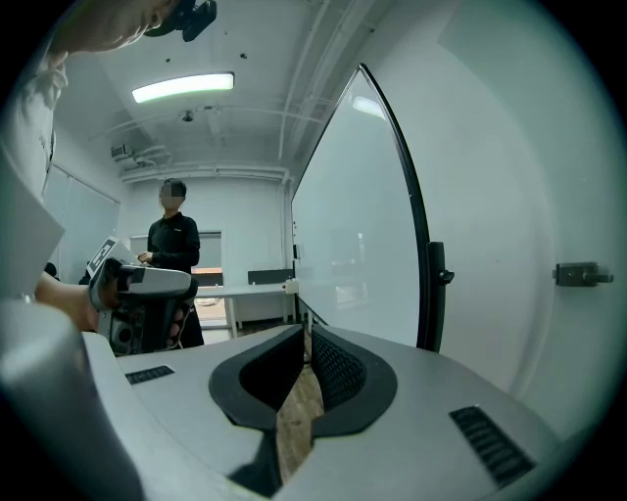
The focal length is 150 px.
<question>Straight-line distance, pixel 225,185 to pixel 197,211? (Unit: cm) Use a full sentence.</question>
<answer>Pixel 225,185 and pixel 197,211 are 75cm apart.</answer>
<question>Pixel 204,295 — depth? (Unit: cm) Use a full sentence.</question>
<answer>The estimated depth of pixel 204,295 from the camera is 166cm.</answer>
<question>What is the depth value of pixel 282,307? (Unit: cm) Use a full sentence.</question>
<answer>In this image, the depth of pixel 282,307 is roughly 272cm.</answer>
<question>How far does the camera sit from pixel 214,129? (Unit: cm) Use a full sentence.</question>
<answer>Pixel 214,129 appears at a camera distance of 193cm.</answer>
